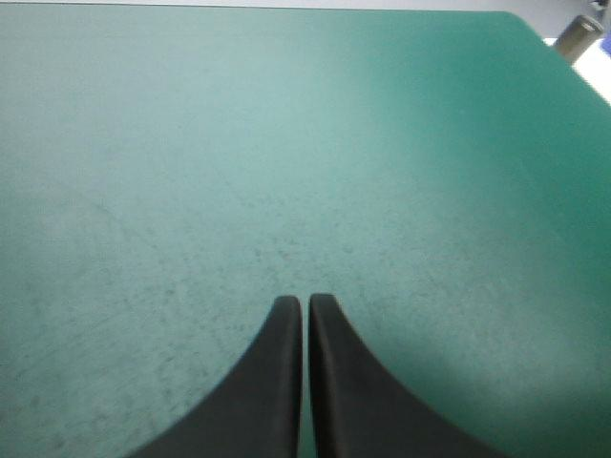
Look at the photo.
dist the spot at pixel <260, 134> to the spot at pixel <455, 176> (cm)?
Answer:
20.3
At which pixel can you see the cover, and how far away, in cm? Not visible? Then just say not visible.
Answer:
<286, 144>, 42.5 centimetres
I'm trying to figure out if the spot at pixel <58, 341> or the spot at pixel <543, 230> is closer to the camera. Which?
Answer:
spot at pixel <58, 341>
